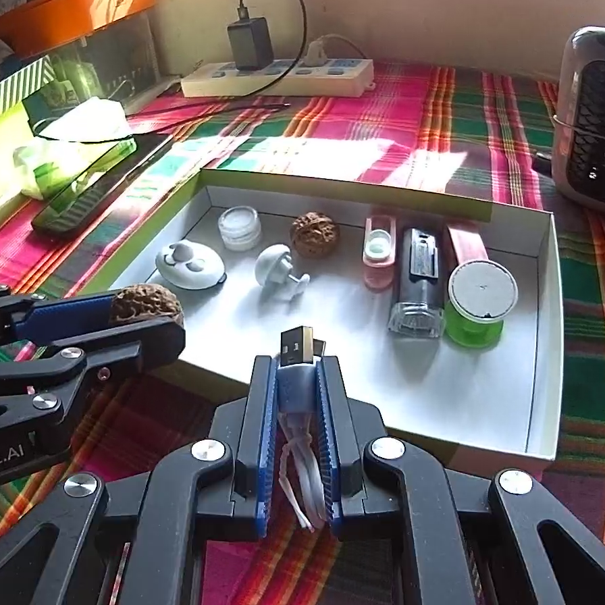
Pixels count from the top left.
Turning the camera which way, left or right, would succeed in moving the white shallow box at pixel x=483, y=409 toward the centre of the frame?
Right
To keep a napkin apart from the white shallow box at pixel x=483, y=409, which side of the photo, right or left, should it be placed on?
Left
